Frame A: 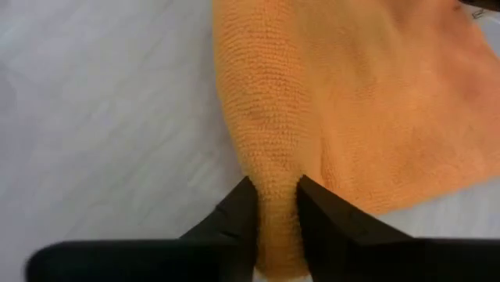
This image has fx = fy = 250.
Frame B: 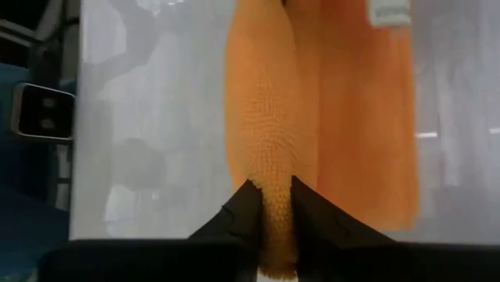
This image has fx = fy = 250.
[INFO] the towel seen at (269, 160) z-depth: 9.3 cm.
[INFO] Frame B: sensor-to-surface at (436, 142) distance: 11.9 cm.
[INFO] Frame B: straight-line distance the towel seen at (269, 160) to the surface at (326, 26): 8.9 cm.
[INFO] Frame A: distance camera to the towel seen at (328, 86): 14.1 cm.
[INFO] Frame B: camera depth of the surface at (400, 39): 12.4 cm.
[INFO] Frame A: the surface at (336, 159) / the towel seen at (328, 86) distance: 4.2 cm.
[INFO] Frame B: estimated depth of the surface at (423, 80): 12.3 cm.
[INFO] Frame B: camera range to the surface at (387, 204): 11.9 cm.
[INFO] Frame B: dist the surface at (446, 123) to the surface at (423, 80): 2.3 cm.
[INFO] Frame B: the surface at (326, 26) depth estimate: 13.7 cm.
